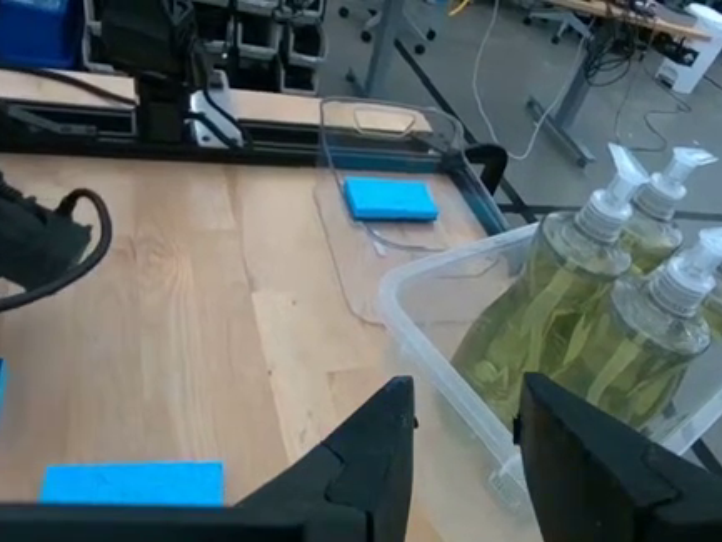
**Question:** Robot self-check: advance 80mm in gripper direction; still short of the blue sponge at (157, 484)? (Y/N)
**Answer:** Y

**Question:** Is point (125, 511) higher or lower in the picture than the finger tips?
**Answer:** In the picture, point (125, 511) appears lower than the finger tips.

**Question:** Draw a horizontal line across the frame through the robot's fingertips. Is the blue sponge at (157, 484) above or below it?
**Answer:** The blue sponge at (157, 484) appears below the robot's fingertips in the frame.

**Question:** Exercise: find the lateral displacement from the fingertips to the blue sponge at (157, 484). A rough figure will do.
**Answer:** Something like 17cm to the left.

